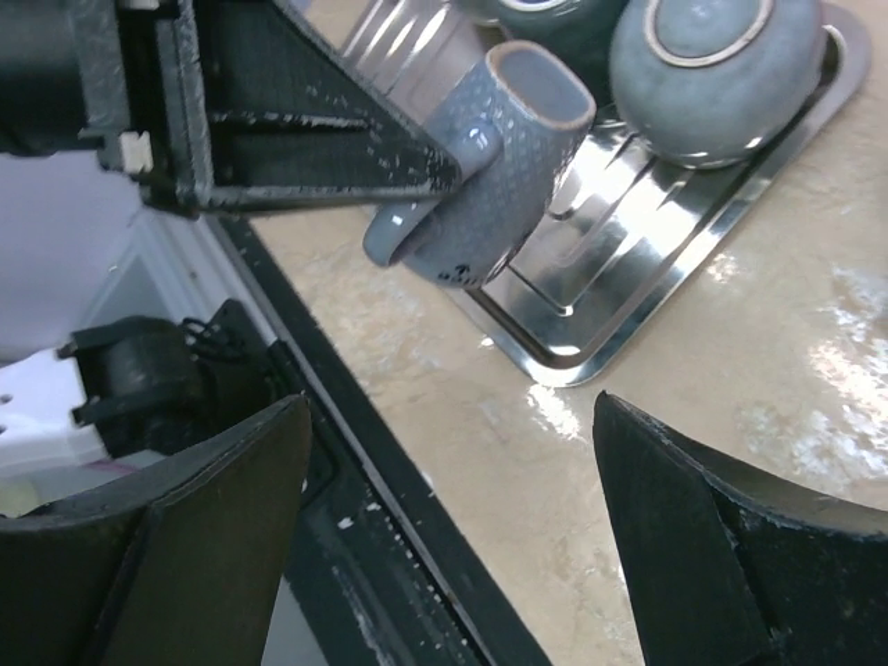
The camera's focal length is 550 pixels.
lateral gap from the jaws to the grey mug @ <516, 118>: right by 2 centimeters
the handle @ <476, 144> camera distance: 18 centimeters
lens-to-grey mug @ <516, 118> distance: 18 centimeters
